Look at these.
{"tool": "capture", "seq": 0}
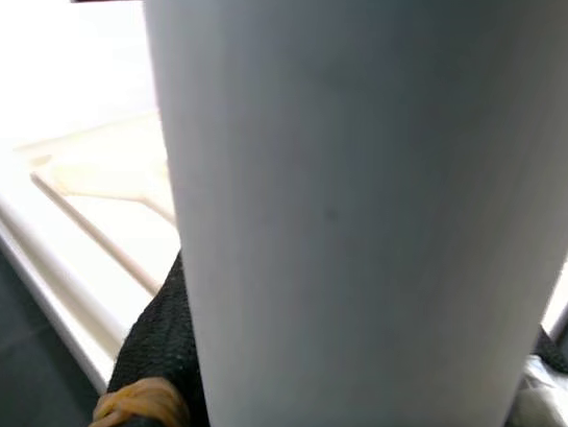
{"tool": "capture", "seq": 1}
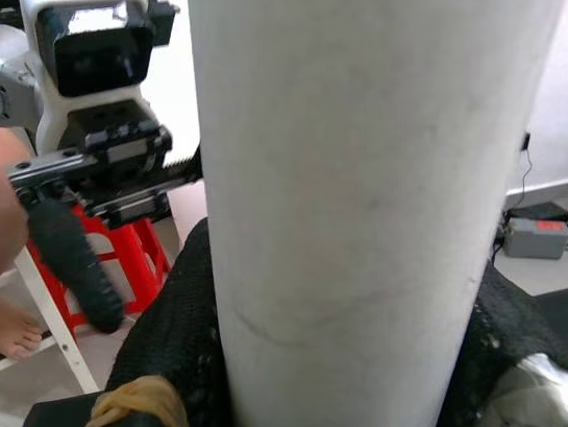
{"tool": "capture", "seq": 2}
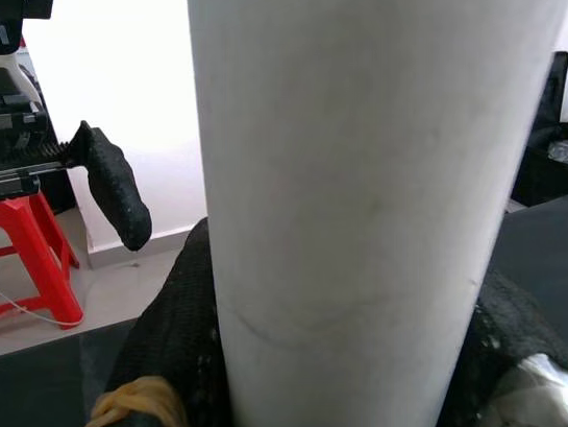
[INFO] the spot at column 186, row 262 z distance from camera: 3 inches
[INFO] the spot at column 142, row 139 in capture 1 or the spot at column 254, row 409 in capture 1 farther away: The spot at column 142, row 139 in capture 1
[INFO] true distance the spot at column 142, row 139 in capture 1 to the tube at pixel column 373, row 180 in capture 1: 6 inches
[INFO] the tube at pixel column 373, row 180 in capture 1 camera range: 2 inches
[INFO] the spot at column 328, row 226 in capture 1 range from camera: 2 inches
